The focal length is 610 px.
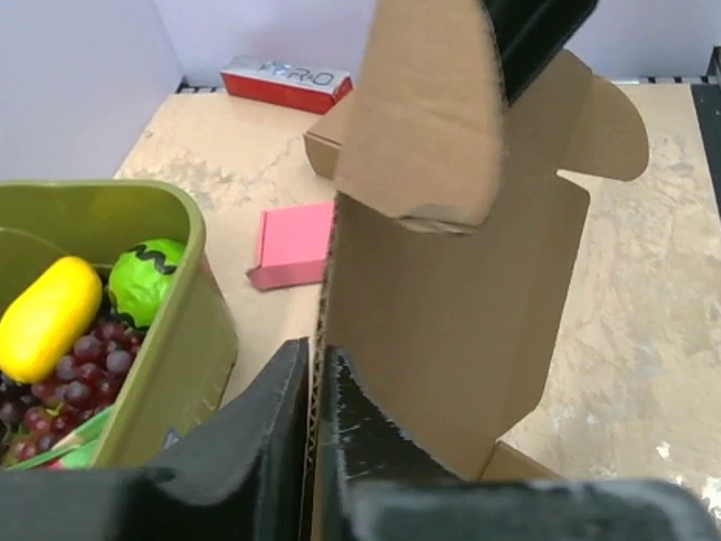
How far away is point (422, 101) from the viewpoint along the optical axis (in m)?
0.11

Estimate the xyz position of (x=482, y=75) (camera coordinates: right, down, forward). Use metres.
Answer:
(0.021, -0.034, 0.105)

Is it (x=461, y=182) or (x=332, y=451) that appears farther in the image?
(x=461, y=182)

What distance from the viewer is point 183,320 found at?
0.43 m

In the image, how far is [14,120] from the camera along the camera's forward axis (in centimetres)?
62.5

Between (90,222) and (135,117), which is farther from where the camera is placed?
(135,117)

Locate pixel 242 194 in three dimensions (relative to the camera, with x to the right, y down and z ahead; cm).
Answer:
(-14.0, -9.1, 71.5)

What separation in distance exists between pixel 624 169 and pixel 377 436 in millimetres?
321

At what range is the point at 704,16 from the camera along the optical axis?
70.6 centimetres

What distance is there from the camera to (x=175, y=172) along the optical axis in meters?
0.76

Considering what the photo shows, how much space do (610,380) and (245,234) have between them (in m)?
0.40

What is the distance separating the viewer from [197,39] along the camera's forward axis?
0.88 metres

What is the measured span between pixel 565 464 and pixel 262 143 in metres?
0.52

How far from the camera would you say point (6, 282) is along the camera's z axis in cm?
56.6

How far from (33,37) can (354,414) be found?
70.5 centimetres

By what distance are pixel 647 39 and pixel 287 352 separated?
77.2 cm

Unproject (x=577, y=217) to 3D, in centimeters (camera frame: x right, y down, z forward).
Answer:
(13.5, -3.3, 37.8)

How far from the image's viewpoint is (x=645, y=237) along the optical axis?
0.58m

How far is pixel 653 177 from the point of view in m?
0.63

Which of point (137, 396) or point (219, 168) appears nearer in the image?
point (137, 396)

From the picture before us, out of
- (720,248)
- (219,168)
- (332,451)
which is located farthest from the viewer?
(219,168)

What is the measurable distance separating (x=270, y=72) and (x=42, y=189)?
0.38 meters

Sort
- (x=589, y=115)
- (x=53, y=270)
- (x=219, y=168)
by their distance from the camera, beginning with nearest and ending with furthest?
(x=589, y=115) → (x=53, y=270) → (x=219, y=168)
